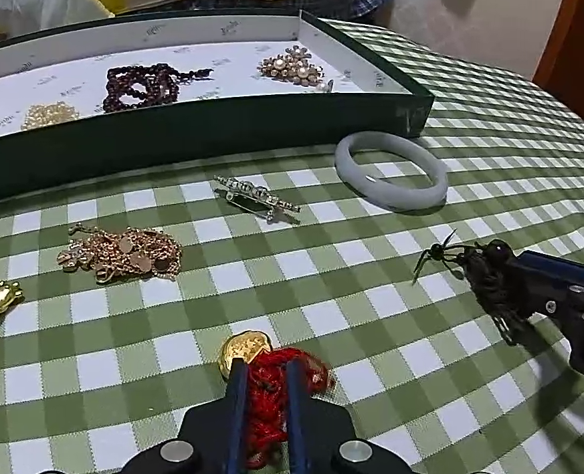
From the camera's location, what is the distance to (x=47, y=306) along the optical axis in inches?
5.37

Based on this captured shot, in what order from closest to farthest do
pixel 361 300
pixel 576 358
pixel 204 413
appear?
pixel 204 413 → pixel 576 358 → pixel 361 300

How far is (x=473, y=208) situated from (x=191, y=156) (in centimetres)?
16.5

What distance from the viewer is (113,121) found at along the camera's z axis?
178 millimetres

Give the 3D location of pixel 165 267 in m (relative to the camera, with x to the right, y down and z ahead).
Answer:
(-0.050, 0.012, 0.159)

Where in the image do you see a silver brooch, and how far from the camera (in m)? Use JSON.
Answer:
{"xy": [258, 196], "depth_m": 0.191}

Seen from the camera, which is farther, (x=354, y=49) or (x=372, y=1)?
(x=372, y=1)

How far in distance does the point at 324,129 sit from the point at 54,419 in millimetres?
204

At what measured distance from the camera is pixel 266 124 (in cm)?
21.9

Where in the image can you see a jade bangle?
(392, 163)

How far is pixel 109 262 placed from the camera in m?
0.153

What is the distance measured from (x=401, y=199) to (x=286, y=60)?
17.0 centimetres

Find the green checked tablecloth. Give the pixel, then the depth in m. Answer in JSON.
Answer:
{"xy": [401, 360], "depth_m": 0.145}

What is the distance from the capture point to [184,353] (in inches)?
5.26

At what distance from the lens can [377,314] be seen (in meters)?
0.160

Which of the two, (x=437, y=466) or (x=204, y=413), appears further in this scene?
(x=437, y=466)

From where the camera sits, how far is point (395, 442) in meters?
0.121

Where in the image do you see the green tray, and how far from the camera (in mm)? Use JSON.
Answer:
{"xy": [161, 146], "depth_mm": 202}

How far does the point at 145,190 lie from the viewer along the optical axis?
193 mm

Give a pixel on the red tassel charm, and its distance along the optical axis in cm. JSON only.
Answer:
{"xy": [271, 407], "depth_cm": 10.9}

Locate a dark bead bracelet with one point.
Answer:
[144,83]

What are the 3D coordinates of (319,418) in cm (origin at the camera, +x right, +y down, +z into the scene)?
(0.6, 4.0, 8.5)
